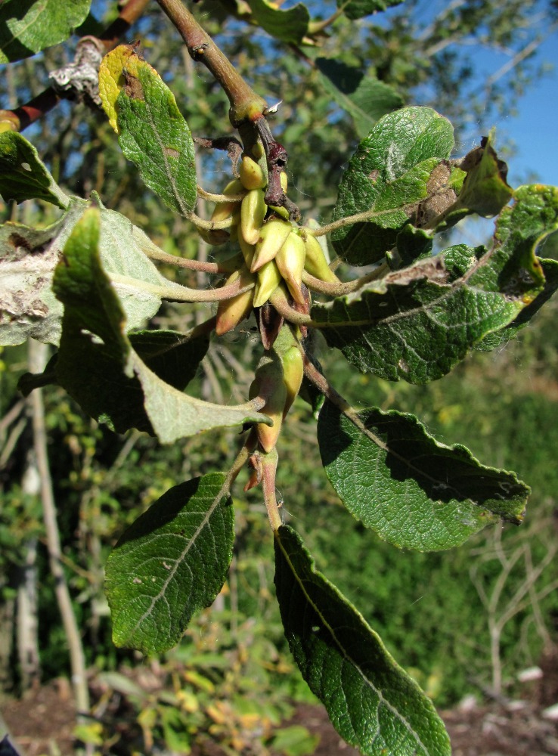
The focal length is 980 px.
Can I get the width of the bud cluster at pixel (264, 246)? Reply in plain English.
Maybe 24mm.
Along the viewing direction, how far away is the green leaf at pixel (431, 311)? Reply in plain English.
208mm, roughly.
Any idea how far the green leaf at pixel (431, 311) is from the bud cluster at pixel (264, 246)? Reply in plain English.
Best guess: 40mm.
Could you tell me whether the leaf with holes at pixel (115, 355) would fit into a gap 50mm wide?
yes
